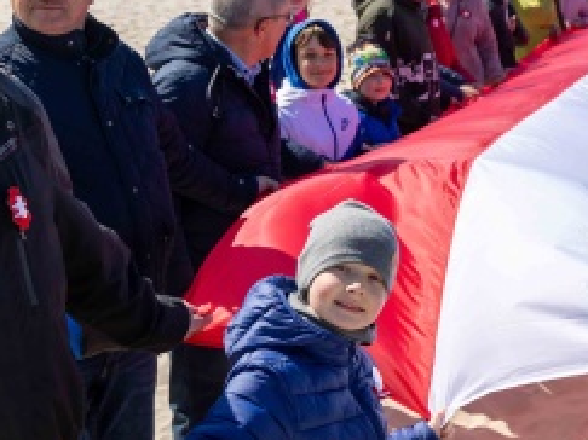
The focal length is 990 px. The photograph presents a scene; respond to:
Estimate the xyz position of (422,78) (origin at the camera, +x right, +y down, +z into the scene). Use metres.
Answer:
(0.63, -0.69, 4.76)

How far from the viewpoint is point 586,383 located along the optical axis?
13.8ft

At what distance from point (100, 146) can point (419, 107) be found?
7.82ft

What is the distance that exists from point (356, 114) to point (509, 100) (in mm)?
1061

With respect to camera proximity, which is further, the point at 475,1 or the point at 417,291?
the point at 475,1

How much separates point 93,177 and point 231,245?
1.74 ft

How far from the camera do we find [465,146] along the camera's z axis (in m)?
3.69

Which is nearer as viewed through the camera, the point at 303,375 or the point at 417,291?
the point at 303,375

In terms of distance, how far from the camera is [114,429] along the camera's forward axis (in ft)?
9.68

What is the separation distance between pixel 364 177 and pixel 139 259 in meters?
0.88

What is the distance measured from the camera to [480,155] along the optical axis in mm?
3557

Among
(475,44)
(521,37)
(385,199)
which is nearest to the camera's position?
(385,199)

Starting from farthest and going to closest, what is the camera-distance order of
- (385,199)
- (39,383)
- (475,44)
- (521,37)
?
(521,37), (475,44), (385,199), (39,383)

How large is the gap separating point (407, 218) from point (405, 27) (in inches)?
65.4

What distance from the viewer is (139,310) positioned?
232 centimetres

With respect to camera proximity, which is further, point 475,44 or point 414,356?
point 475,44

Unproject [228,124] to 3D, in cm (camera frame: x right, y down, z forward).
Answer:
(-20, -31, 319)

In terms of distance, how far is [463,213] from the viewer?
3.28m

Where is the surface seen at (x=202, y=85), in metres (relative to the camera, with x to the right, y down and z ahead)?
(-0.28, -0.42, 3.12)

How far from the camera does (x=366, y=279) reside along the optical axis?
82.3 inches

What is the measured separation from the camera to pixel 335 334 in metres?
2.09

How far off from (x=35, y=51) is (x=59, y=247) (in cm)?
90

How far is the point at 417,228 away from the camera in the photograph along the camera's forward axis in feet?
10.7
